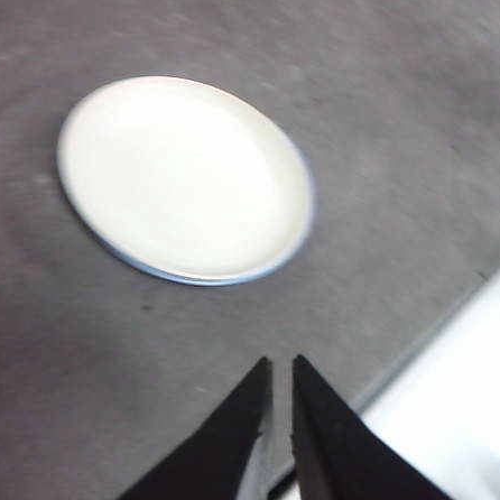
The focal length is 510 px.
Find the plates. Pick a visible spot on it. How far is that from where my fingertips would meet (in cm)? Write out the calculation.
Where the fingertips would meet: pixel (287, 371), depth ≈ 12.3 cm
Plates: pixel (186, 181), depth ≈ 44.4 cm
Forward = object depth - fingertip depth = 44.4 - 12.3 = 32.1 cm
Right of the fingertips ≈ -8.5 cm
Down from the fingertips ≈ -8.9 cm
Total distance = sqrt(forward^2 + right^2 + down^2) = sqrt(32.1^2 + (-8.5)^2 + (-8.9)^2) = 34.4 cm
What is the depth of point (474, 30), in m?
0.708
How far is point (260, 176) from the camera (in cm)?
46.6
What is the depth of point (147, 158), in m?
0.444
